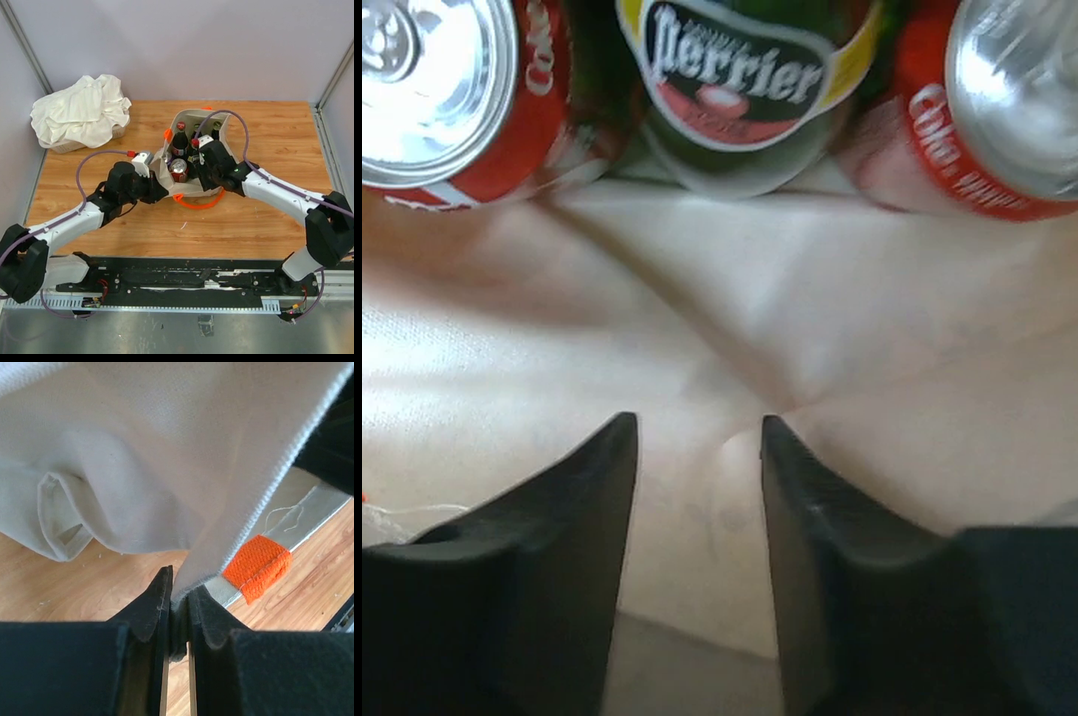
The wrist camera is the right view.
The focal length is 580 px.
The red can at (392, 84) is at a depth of 0.115 meters.
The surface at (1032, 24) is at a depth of 0.112 meters.
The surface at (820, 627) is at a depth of 0.064 meters.
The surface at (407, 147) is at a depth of 0.120 meters.
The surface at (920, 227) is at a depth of 0.227 meters.
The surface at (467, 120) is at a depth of 0.117 meters.
